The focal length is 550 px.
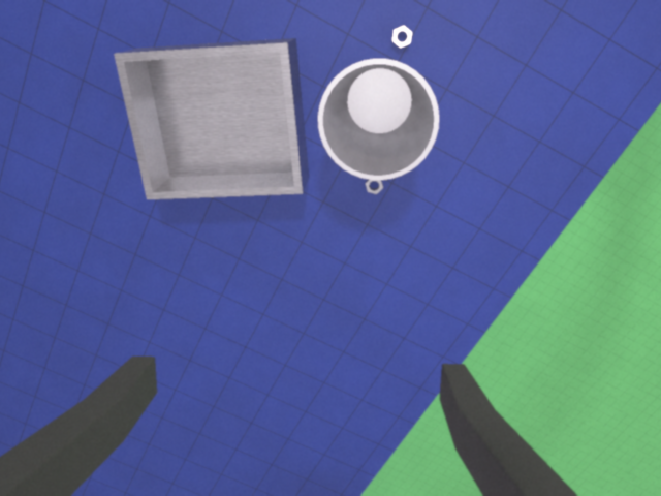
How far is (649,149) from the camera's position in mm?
1120

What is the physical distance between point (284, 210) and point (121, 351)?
0.23 m

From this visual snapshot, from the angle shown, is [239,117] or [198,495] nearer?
[239,117]

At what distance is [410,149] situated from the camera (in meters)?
0.39

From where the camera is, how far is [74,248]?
1.673 ft

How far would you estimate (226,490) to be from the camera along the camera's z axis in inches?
24.59

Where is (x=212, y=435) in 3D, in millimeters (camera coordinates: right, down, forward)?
(-125, 199, 592)

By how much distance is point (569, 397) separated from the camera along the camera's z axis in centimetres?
139.8

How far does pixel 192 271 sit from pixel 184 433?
0.20 metres

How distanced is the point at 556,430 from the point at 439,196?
1229mm

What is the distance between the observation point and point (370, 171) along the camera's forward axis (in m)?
0.38

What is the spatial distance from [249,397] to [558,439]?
1.19 metres

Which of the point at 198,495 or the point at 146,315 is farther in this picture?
the point at 198,495

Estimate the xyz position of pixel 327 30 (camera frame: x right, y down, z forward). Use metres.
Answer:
(-0.002, -0.161, 0.411)

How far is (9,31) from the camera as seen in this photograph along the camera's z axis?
0.43 meters

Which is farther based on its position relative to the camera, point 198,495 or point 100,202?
point 198,495

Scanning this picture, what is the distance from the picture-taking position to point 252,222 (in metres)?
0.48
